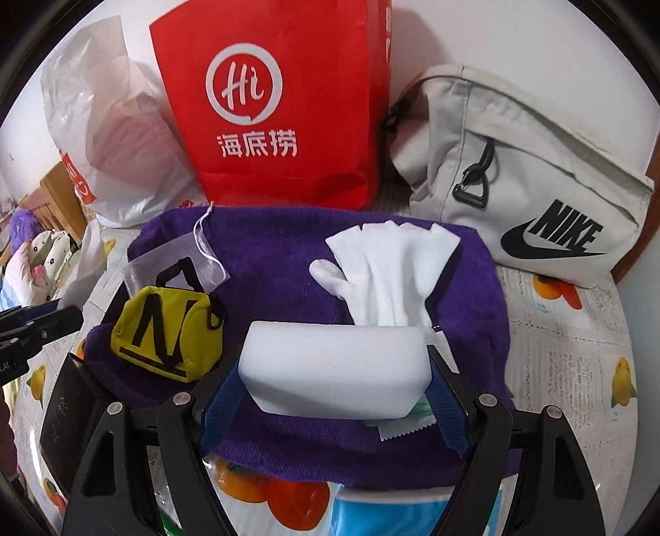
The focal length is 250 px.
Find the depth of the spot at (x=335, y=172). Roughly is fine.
approximately 22 cm
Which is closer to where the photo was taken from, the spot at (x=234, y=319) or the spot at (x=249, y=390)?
the spot at (x=249, y=390)
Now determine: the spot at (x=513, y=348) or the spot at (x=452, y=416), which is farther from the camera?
the spot at (x=513, y=348)
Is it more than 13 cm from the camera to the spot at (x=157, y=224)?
yes
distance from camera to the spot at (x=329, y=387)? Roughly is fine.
approximately 10 cm
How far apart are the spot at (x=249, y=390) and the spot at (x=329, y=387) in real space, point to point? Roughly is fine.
approximately 4 cm
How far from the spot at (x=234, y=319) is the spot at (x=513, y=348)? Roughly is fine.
approximately 24 cm
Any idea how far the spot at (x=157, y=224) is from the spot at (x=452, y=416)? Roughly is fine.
approximately 32 cm
